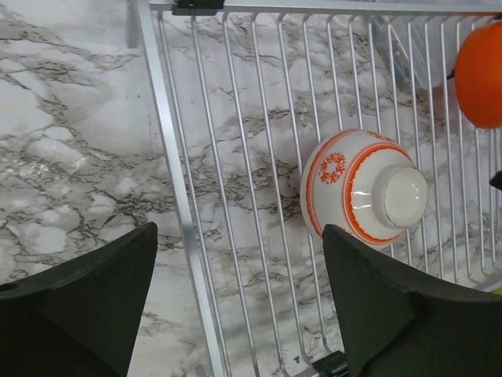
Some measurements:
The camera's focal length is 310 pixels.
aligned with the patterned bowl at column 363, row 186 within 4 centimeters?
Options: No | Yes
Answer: No
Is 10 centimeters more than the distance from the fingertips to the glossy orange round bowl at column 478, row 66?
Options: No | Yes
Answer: No
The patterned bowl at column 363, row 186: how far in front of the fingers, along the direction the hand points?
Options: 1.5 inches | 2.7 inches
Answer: 2.7 inches
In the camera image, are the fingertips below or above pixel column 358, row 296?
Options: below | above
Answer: above
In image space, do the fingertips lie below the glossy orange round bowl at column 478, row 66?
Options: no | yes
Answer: yes
